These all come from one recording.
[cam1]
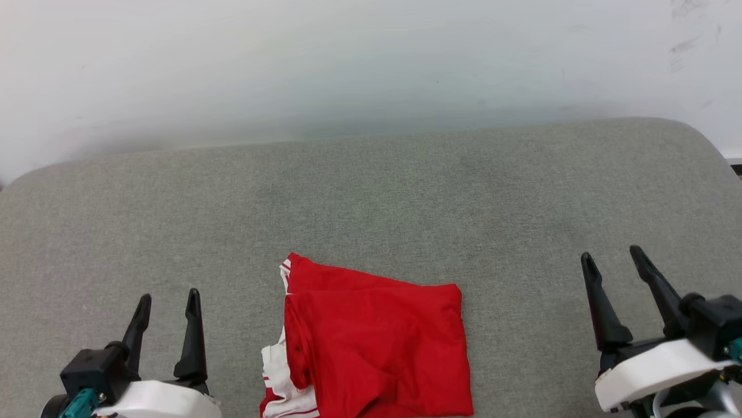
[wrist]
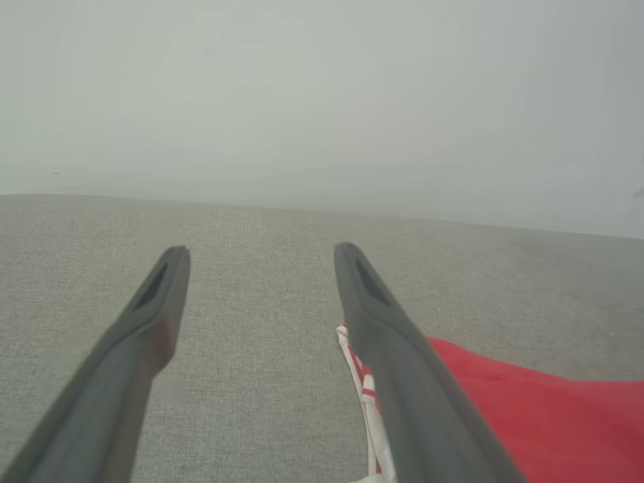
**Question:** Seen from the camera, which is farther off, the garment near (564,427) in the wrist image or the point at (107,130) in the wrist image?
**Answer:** the point at (107,130) in the wrist image

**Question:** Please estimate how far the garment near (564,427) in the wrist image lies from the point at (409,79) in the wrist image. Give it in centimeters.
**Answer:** approximately 51 cm

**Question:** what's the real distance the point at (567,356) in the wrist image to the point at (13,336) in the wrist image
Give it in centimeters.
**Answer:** approximately 44 cm

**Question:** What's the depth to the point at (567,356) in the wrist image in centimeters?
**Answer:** approximately 33 cm

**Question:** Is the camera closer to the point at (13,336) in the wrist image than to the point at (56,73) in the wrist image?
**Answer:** yes

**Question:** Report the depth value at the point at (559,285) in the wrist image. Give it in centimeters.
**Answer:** approximately 42 cm

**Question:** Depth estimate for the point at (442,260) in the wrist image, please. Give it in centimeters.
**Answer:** approximately 42 cm

